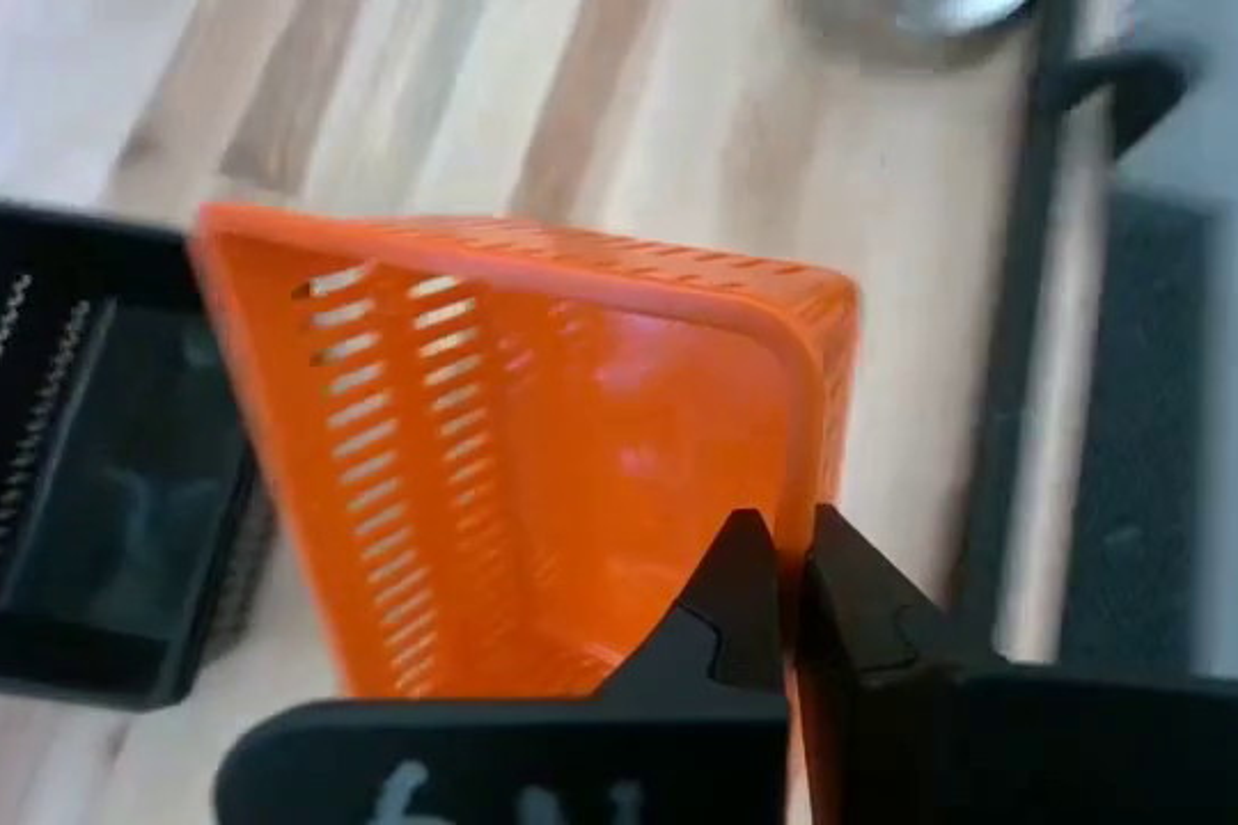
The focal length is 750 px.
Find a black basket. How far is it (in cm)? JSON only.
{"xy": [81, 519], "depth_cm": 29.4}
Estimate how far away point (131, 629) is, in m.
0.28
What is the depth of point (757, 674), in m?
0.06
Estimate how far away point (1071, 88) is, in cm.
41.8
